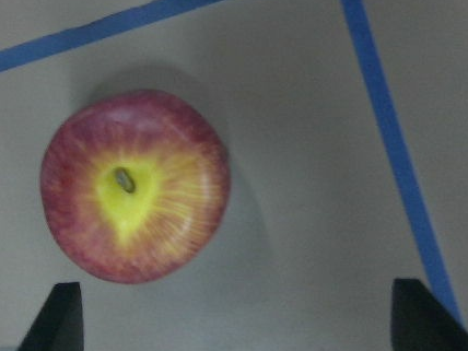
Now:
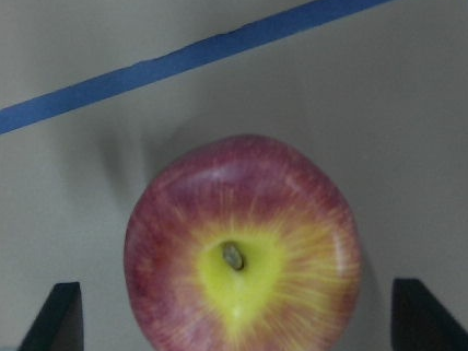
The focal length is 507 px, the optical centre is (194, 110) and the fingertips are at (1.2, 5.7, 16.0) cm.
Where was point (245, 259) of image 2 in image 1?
[134, 183]
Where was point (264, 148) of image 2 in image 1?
[151, 97]
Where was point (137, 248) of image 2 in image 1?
[49, 173]
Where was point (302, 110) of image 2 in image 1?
[199, 72]
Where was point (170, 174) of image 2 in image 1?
[76, 116]
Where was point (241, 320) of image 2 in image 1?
[128, 228]
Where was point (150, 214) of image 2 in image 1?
[58, 146]
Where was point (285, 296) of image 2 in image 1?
[161, 209]
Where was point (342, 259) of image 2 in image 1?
[204, 181]
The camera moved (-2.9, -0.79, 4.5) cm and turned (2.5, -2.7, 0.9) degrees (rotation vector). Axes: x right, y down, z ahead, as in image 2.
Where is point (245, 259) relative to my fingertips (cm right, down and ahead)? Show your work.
In image 1: (134, 183)
Lens distortion: small
Without the rotation = (134, 183) rotated by (-2.5, 2.7, -0.9) degrees = (159, 206)
Parallax in x = 159 - 245 = -86 px
Pixels from centre = 159 - 194 = -35 px
Depth = (focal length * move right - pixels from centre * move ahead) / parallax = (507 * (-2.9) - (-35) * 4.5) / (-86) = (-1470.3 - (-157.5)) / (-86) = -1312.8 / (-86) = 15.3 cm
Right of the camera = (x - centre x) * depth / focal length = (245 - 194) * 15.3 / 507 = 1.5 cm
Down from the camera = (y - centre y) * depth / focal length = (259 - 110) * 15.3 / 507 = 4.5 cm
Offset = (right, down, depth) - fingertips = (1.5, 4.5, 15.3) - (1.2, 5.7, 16.0) = (0.3, -1.2, -0.7) cm
Would the fingertips close on that exact spot? maybe
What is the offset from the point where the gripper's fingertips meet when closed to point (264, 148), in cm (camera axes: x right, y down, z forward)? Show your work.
In image 1: (151, 97)
Lens distortion: small
Without the rotation = (151, 97) rotated by (-2.5, 2.7, -0.9) degrees = (175, 120)
Parallax in x = 175 - 264 = -89 px
Pixels from centre = 175 - 194 = -19 px
Depth = (focal length * move right - pixels from centre * move ahead) / parallax = (507 * (-2.9) - (-19) * 4.5) / (-89) = (-1470.3 - (-85.5)) / (-89) = -1384.8 / (-89) = 15.6 cm
Right of the camera = (x - centre x) * depth / focal length = (264 - 194) * 15.6 / 507 = 2.2 cm
Down from the camera = (y - centre y) * depth / focal length = (148 - 110) * 15.6 / 507 = 1.2 cm
Offset = (right, down, depth) - fingertips = (2.2, 1.2, 15.6) - (1.2, 5.7, 16.0) = (1.0, -4.5, -0.4) cm
Would the fingertips close on that exact spot? no
